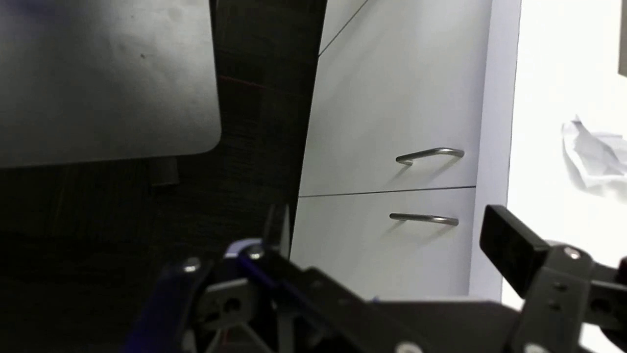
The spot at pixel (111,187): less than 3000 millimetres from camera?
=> yes
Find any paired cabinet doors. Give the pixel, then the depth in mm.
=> (372,123), 678 millimetres
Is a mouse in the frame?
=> no
